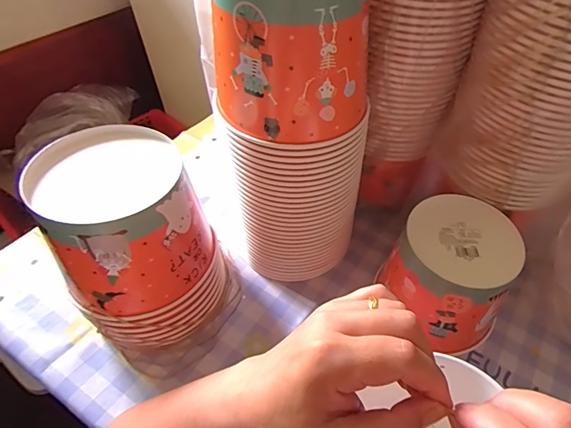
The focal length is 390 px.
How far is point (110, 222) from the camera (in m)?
0.353
